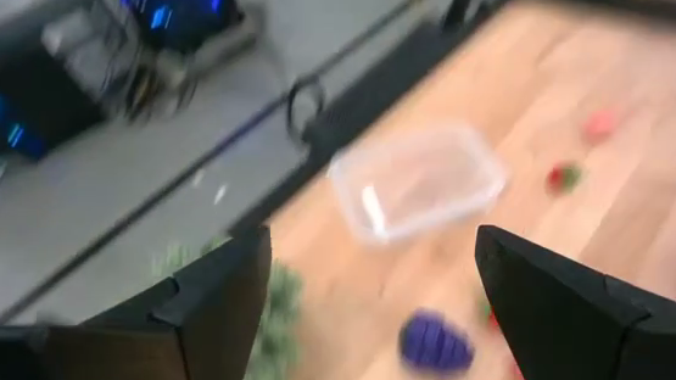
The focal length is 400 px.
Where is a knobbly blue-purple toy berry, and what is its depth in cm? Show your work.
Pixel: (434, 346)
Opposite edges: (406, 324), (463, 370)
Size in the image = √((463 − 406)² + (370 − 324)²) = 73 px
True size ≈ 5.9 cm
Depth = focal length × true size / size in the image = 400 × 5.9 / 73 = 32.3 cm
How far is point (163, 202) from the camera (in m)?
1.729
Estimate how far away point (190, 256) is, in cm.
31.9
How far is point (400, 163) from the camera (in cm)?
49.4
